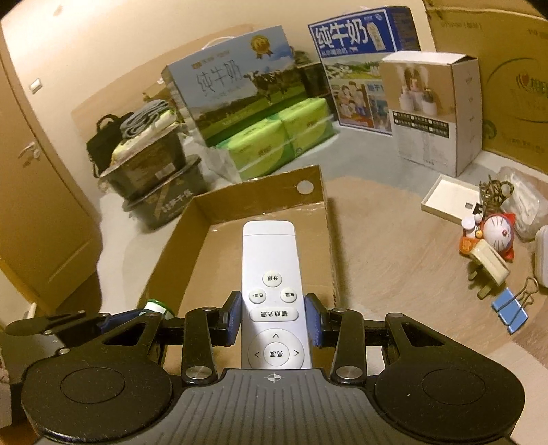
Query: how far away is the surface at (143, 37) from the camera in this shot
Measure in centimeters.
Result: 112.2
Query: I'd like the distance from the camera to the remote near (270, 291). Measure in centimeters.
Result: 13.4
Query: Depth of the surface at (93, 101) from the viewer in centimeters?
Result: 109.1
Query: Of the surface at (358, 176) and the surface at (119, 153), which has the smaller depth?
Result: surface at (358, 176)
Query: The surface at (125, 89) is how far from the camera in centimeters?
Result: 116.3
